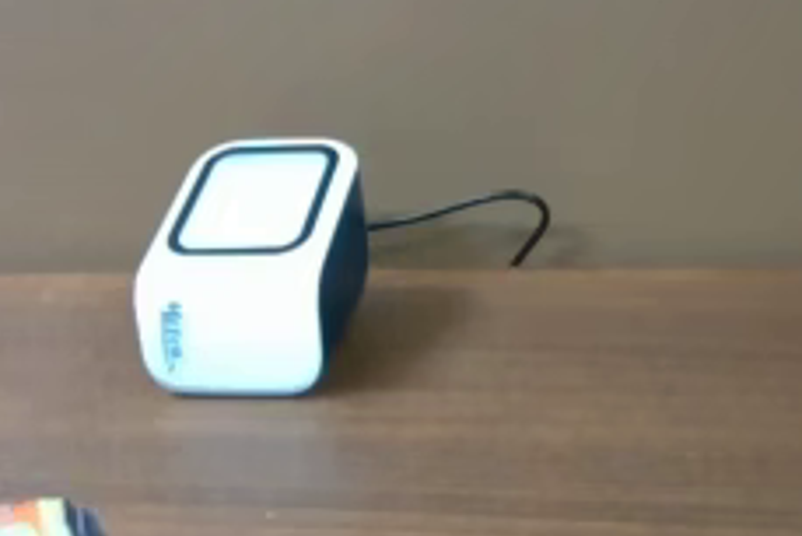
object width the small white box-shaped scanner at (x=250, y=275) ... 4.1 in.
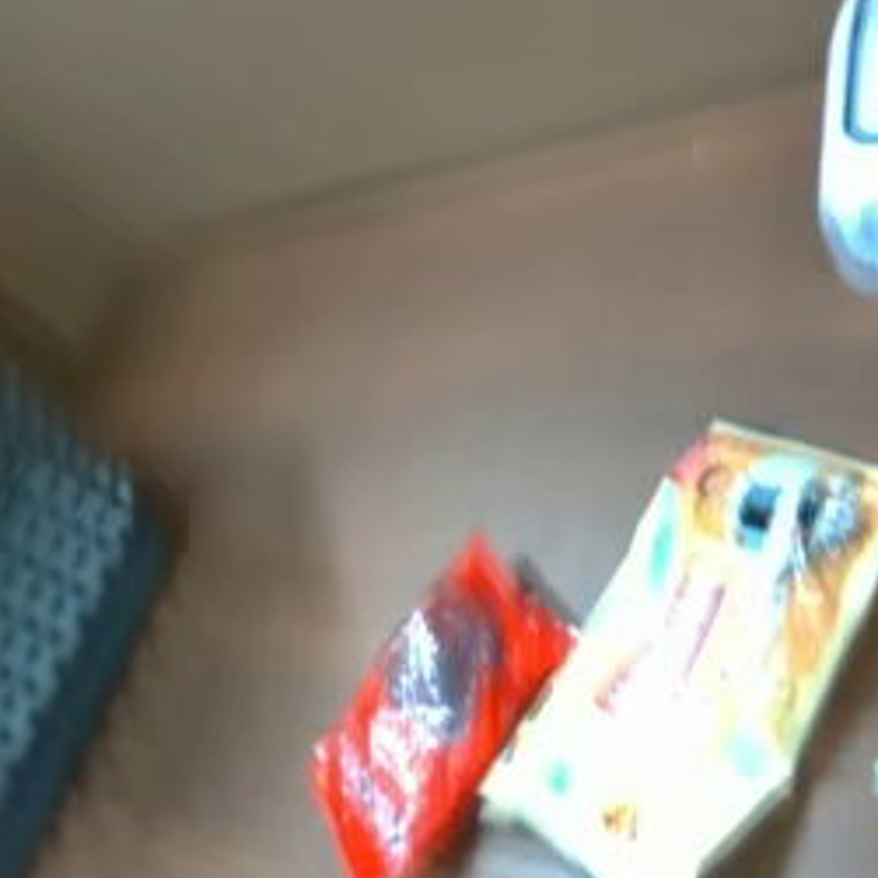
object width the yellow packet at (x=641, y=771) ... 4.4 in.
